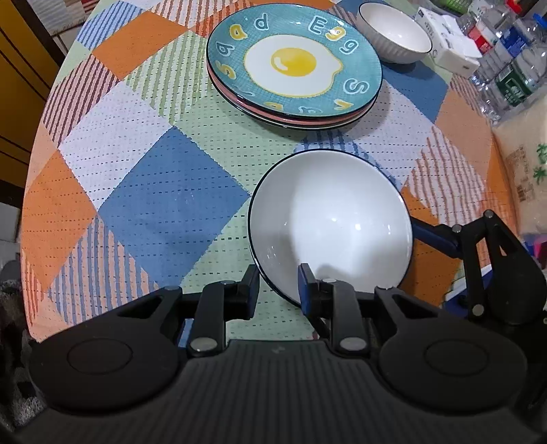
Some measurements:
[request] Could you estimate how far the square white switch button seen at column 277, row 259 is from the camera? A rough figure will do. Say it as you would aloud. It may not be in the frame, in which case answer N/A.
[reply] N/A
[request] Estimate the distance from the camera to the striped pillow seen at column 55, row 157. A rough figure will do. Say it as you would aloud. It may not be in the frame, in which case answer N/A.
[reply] N/A
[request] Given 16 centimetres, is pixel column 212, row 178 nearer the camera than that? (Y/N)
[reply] N
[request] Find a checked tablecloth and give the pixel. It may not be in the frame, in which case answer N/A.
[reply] column 154, row 204
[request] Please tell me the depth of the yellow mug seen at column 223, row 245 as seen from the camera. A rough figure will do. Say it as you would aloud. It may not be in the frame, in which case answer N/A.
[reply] N/A
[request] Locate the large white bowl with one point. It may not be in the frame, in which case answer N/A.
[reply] column 330, row 222
